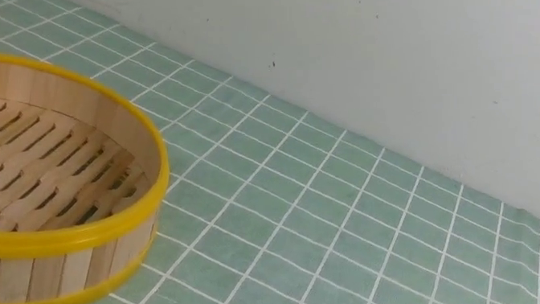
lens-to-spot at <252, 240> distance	23.7 inches
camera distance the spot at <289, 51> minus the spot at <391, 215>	4.3 inches
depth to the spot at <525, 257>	27.9 inches
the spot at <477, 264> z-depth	26.5 inches
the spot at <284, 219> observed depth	25.1 inches
